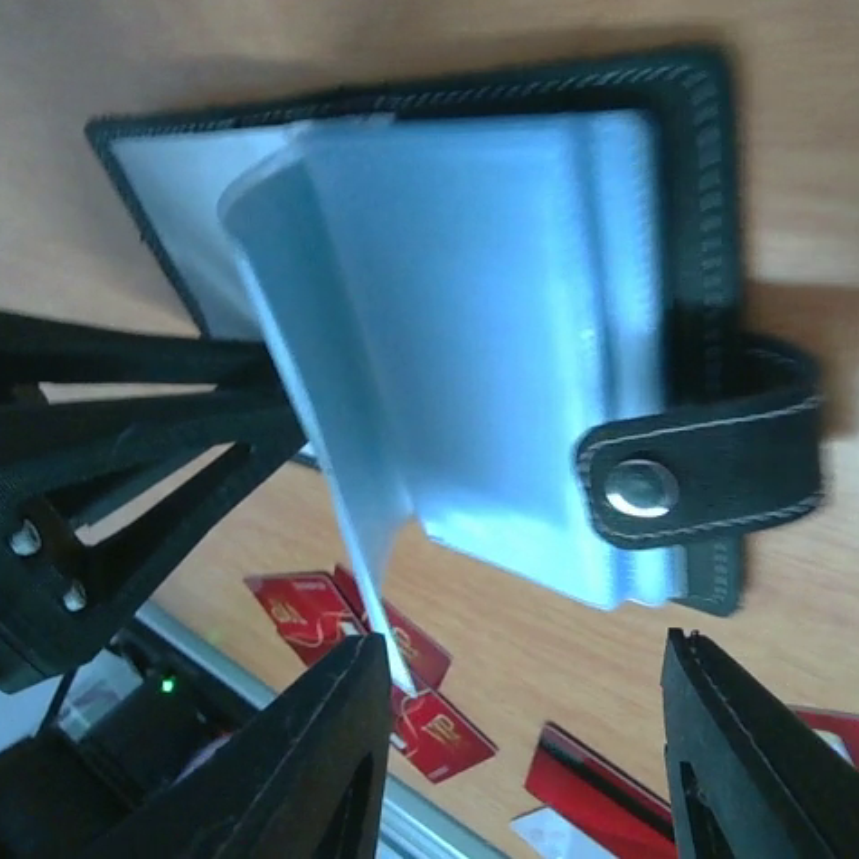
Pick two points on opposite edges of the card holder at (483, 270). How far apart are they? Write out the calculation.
Physical size ≈ 10.1 cm
Edges: (431, 80), (489, 561)
Apparent size = √((489 - 431)² + (561 - 80)²) = 484 px
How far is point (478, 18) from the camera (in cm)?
10.9
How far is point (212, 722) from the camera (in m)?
0.468
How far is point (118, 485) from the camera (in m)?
0.185
